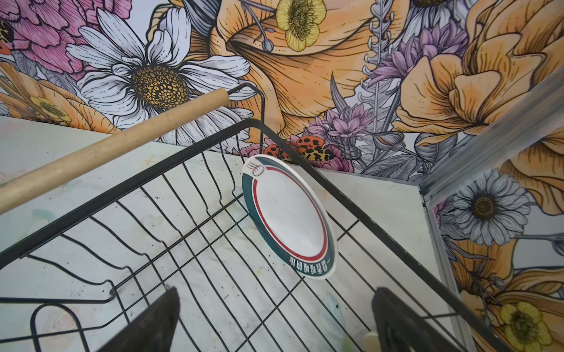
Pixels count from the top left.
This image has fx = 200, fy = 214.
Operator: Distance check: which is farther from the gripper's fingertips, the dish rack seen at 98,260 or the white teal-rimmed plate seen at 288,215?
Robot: dish rack
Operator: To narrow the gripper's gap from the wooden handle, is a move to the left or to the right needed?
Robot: left
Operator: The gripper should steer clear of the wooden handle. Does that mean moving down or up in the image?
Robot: down
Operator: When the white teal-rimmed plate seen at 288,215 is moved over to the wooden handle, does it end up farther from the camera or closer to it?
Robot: closer
